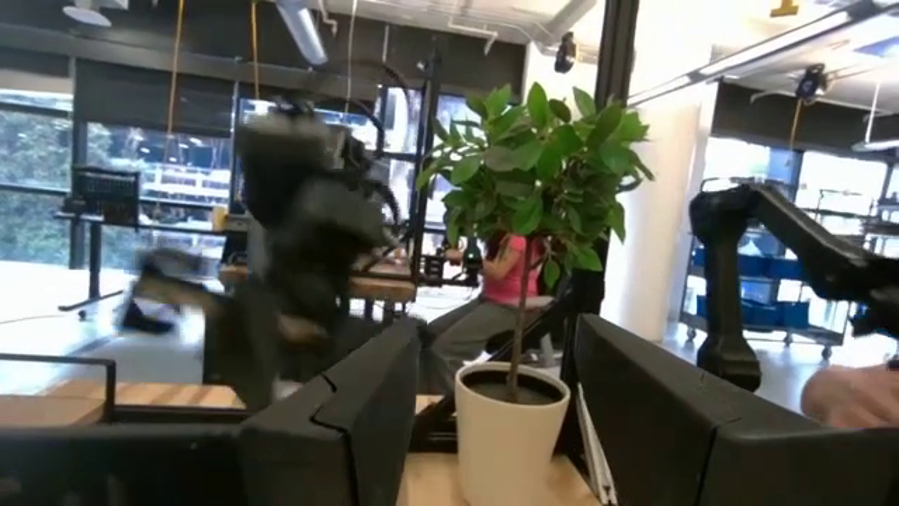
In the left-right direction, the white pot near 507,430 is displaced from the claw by 1.8 inches to the right.
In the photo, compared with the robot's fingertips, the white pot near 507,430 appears lower.
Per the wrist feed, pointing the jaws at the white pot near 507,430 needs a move down.
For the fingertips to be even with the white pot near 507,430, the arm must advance 11.8 inches.
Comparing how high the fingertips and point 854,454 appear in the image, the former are higher.
